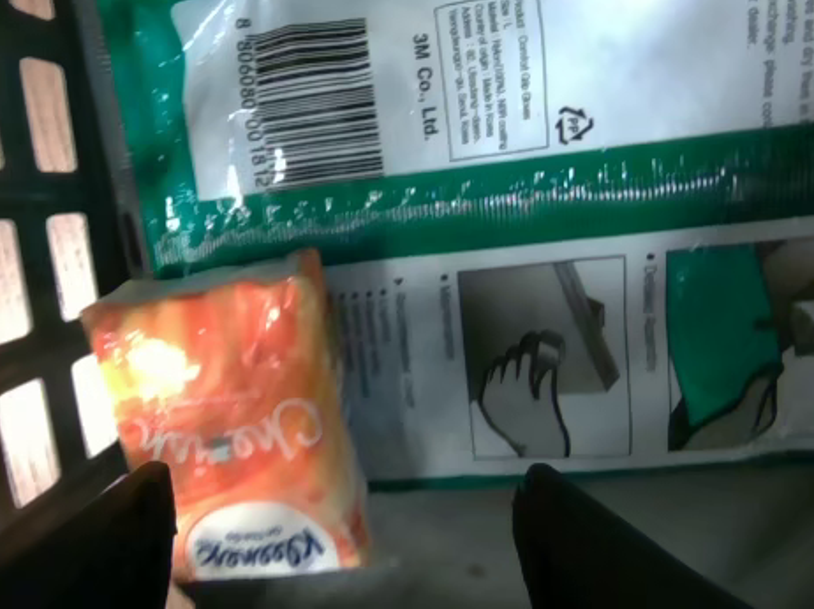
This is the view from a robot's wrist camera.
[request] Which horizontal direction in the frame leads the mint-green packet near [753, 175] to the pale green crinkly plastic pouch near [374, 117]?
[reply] left
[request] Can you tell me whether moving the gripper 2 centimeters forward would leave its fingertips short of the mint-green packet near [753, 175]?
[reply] yes
